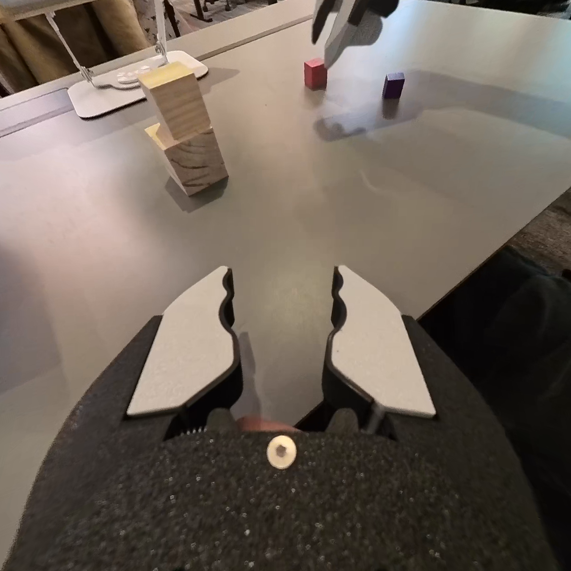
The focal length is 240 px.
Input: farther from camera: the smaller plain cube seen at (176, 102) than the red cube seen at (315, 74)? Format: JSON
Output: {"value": false}
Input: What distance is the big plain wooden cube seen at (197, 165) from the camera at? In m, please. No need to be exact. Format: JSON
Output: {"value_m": 0.24}
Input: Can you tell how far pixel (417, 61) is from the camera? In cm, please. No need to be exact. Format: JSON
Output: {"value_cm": 36}
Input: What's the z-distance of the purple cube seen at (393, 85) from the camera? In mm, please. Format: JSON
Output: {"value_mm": 299}
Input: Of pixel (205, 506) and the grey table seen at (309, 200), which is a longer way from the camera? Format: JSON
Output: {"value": "grey table seen at (309, 200)"}
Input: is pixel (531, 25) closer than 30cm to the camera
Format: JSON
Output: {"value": false}
